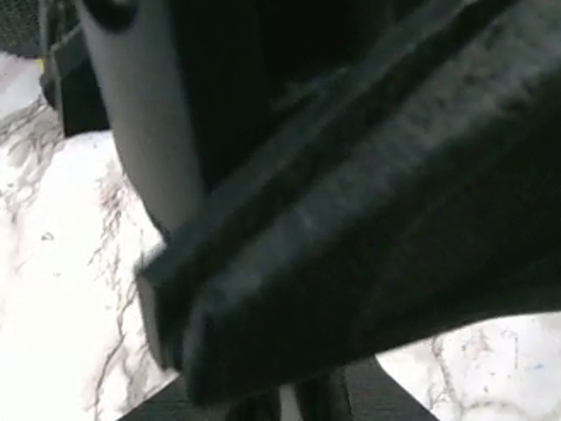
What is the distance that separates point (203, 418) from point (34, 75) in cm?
40.2

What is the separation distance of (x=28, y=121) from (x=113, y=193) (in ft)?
0.26

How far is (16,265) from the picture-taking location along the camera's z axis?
1.228 ft

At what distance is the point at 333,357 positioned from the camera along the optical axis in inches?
1.95

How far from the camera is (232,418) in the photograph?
0.09 m

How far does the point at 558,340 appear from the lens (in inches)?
13.07

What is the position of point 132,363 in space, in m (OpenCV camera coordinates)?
(-0.075, 0.078, 0.340)

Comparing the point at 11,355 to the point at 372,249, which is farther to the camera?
the point at 11,355

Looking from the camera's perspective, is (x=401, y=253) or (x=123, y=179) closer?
(x=401, y=253)

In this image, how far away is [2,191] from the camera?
0.40m

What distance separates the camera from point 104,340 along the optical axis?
0.35 meters

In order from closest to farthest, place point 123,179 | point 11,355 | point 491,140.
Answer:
point 491,140 < point 11,355 < point 123,179

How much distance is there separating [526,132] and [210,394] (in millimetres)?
28

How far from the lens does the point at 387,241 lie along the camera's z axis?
0.138 feet

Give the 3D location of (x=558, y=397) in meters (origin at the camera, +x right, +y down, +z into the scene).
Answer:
(0.138, 0.093, 0.317)

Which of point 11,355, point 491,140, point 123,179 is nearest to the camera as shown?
point 491,140

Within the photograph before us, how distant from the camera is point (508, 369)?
0.33 meters

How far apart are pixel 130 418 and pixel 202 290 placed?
0.167 ft

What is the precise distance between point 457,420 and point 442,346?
0.04 m

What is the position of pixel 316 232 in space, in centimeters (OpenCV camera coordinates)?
(0.2, 0.1, 4.1)

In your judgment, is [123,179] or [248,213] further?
[123,179]

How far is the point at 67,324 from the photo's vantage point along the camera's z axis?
1.162 ft
